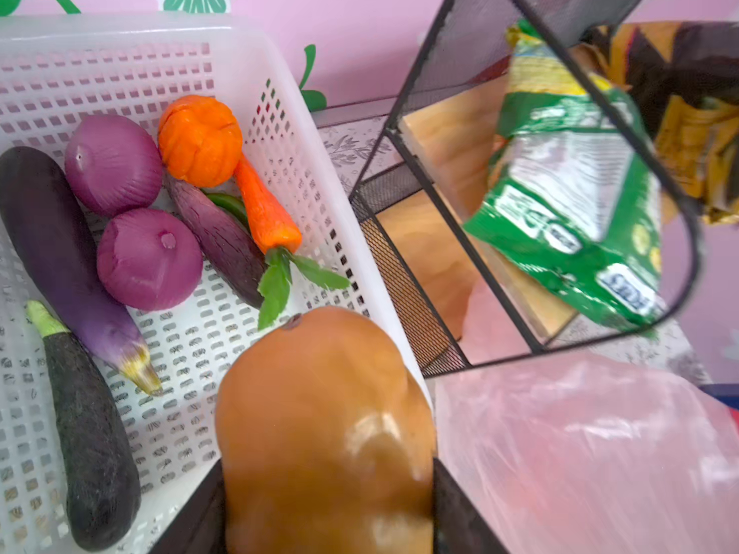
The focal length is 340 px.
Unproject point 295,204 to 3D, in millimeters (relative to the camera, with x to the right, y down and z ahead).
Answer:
(-64, -56, 277)

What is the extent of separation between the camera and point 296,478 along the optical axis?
2.71 inches

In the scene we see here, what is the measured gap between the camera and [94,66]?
234mm

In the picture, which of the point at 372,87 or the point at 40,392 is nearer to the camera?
the point at 40,392

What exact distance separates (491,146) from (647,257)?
103mm

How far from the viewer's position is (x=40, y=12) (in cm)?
20.7

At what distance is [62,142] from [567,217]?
0.371 meters

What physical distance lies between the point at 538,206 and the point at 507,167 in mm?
24

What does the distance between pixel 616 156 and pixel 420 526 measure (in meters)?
0.198

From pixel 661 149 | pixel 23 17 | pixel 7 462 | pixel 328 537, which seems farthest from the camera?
pixel 661 149

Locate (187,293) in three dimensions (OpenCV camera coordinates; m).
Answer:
(-0.143, 0.013, 0.246)

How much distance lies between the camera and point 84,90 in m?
0.241

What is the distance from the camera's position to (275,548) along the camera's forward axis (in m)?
0.067

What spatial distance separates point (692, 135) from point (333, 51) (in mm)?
309

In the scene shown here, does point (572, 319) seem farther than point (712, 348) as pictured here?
No

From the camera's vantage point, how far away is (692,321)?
55.9 centimetres

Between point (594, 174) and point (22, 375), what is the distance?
0.370 meters

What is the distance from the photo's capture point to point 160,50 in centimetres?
25.1

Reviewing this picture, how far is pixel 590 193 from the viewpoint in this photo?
0.617 feet

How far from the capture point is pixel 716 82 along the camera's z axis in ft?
0.777

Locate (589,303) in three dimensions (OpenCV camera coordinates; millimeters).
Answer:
(122, 14, 206)

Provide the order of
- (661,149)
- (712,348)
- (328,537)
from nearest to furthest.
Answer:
(328,537) < (661,149) < (712,348)

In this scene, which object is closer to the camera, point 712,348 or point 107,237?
point 107,237
